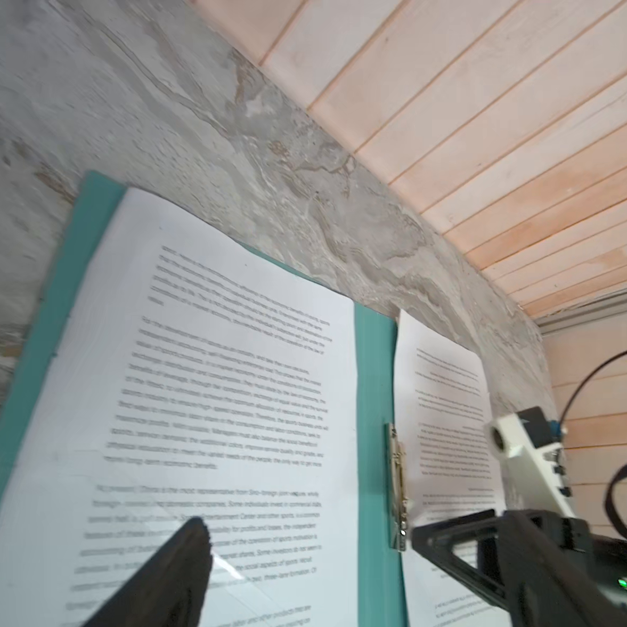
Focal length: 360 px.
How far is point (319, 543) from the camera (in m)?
0.25
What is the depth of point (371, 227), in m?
0.41
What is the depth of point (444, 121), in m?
0.43
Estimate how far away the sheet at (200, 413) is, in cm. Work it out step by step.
Physical size ≈ 20.7 cm
Opposite edges: (33, 413), (355, 414)
Apparent size = √((355 − 33)² + (414 − 413)²) = 322 px
Depth = focal length × physical size ÷ apparent size = 360 × 20.7 ÷ 322 = 23.1 cm
